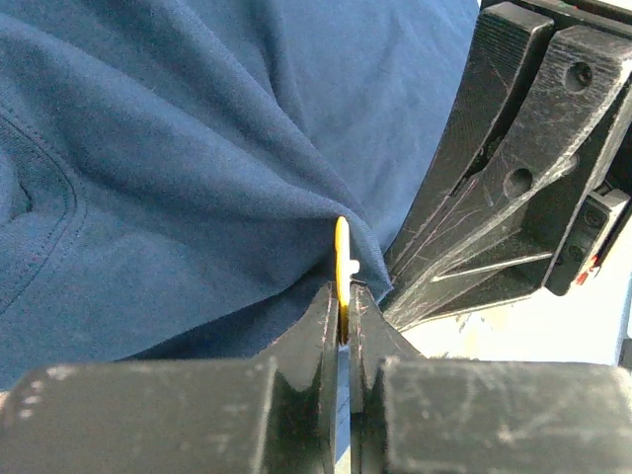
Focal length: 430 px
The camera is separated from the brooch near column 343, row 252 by 13.1 centimeters.
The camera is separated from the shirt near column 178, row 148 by 15.9 centimeters.
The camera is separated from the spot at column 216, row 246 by 16.8 centimeters.
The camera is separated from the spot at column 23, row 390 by 3.5 centimeters.
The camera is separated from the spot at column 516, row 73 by 12.3 centimeters.
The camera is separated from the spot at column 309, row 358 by 7.9 centimeters.
